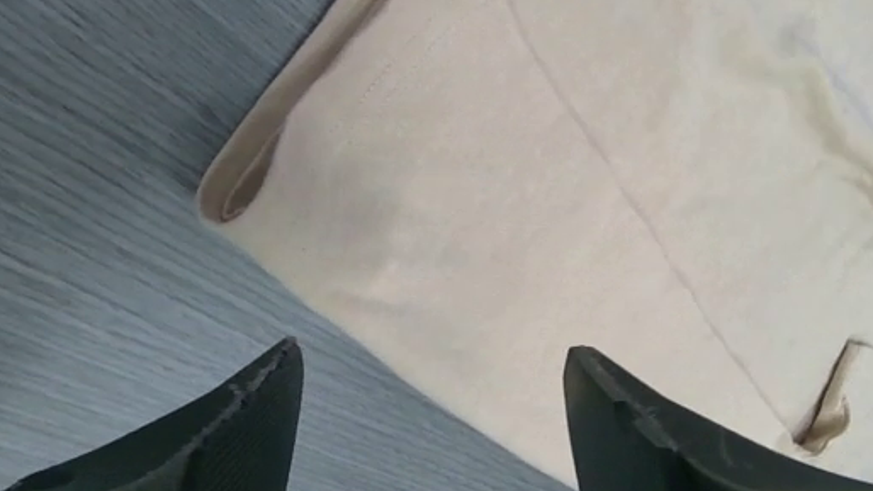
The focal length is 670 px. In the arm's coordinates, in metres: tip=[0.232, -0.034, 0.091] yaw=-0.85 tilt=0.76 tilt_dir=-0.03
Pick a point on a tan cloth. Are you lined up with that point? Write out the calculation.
Tan cloth: pixel (630, 107)
Going straight down, the gripper lands at: (303, 256)
Gap right in the image ~ 0.141 m
Gap up in the image ~ 0.039 m
Image right, in the arm's axes = (cos(yaw), sin(yaw)) = (cos(-0.85), sin(-0.85)) = (0.660, -0.751)
Image up, in the arm's axes = (-sin(yaw), cos(yaw)) = (0.751, 0.660)
Move = gap right * image right + gap up * image up = 0.141 * (0.660, -0.751) + 0.039 * (0.751, 0.660) = (0.122, -0.080) m
Goal = tip + move = (0.232, -0.034) + (0.122, -0.080) = (0.354, -0.114) m
Distance to move = sqrt(0.122**2 + (-0.080)**2) = 0.146 m
Lined up (within 0.02 m)? 0.146 >= 0.02, so no
